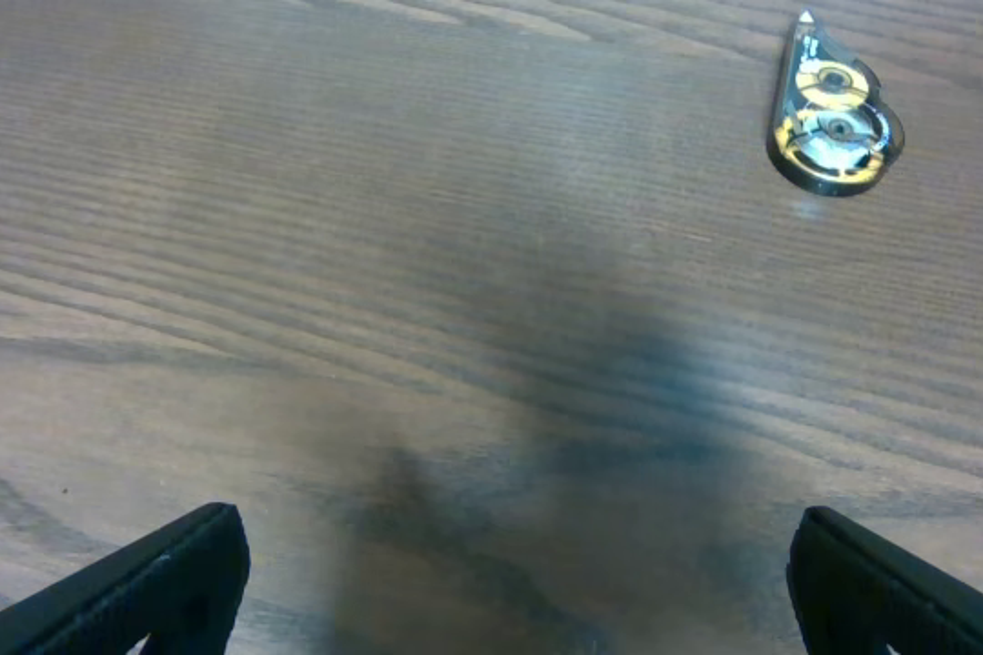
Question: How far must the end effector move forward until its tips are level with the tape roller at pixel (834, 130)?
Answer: Around 16.5 centimetres to go.

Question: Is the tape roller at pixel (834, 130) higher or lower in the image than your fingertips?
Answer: The tape roller at pixel (834, 130) is higher in the image.

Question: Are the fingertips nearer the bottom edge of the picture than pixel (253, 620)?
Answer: No.

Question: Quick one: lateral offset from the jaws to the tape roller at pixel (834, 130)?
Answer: 12.3 centimetres right or so.

